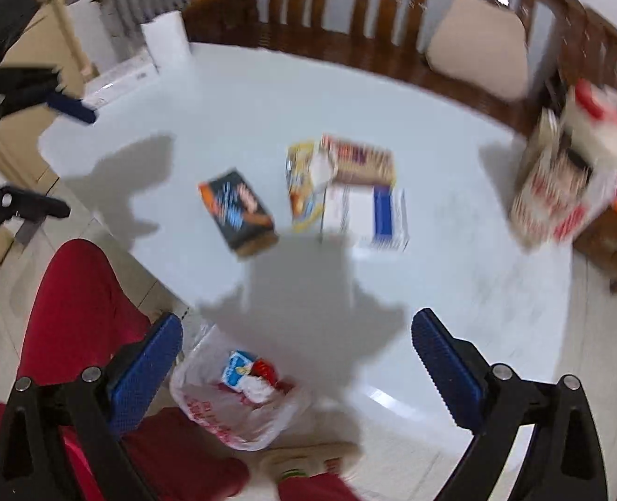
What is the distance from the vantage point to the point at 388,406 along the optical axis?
21.5 cm

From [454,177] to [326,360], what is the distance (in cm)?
26.9

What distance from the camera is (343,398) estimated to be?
0.22 metres

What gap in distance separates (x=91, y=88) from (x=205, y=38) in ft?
3.06

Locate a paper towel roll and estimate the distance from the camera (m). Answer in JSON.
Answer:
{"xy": [167, 40], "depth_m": 0.452}

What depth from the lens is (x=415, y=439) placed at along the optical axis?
0.20 metres

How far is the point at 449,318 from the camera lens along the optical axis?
0.25m

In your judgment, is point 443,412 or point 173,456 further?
point 173,456

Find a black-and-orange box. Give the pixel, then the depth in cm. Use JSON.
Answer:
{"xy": [237, 212], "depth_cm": 27.7}

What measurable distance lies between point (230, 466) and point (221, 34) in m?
1.78

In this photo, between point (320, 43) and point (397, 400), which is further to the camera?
point (320, 43)

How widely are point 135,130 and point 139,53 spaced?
321 millimetres

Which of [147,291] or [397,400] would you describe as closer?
[397,400]

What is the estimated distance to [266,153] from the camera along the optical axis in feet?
1.16

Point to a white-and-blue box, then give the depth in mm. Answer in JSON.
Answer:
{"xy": [370, 215], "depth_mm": 277}

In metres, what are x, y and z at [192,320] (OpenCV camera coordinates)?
(-0.335, 0.208, 0.775)

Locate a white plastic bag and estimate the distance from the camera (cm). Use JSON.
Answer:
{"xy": [244, 401], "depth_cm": 62.6}

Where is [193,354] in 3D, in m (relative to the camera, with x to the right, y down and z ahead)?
(-0.229, 0.212, 0.518)

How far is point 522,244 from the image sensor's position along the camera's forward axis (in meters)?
0.28

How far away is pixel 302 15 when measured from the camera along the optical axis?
1.06 meters

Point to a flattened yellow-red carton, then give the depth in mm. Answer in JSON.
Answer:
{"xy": [341, 174], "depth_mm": 291}

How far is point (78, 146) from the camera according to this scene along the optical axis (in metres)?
0.40

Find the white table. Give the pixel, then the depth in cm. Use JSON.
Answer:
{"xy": [463, 289], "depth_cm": 25.8}
